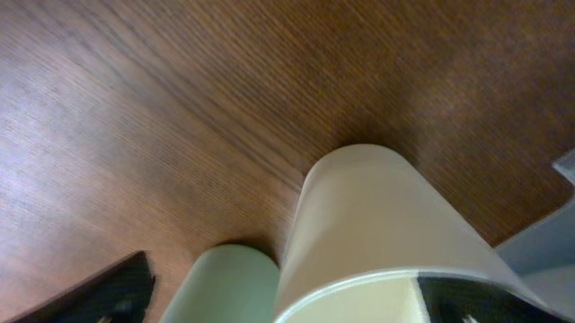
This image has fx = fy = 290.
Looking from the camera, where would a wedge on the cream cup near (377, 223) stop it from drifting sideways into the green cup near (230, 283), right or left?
Left.

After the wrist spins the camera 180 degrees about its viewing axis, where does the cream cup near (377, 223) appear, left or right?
Left.

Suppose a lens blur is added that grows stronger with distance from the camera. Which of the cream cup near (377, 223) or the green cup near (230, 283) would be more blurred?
The green cup.

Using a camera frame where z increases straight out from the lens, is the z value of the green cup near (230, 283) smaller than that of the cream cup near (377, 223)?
No.

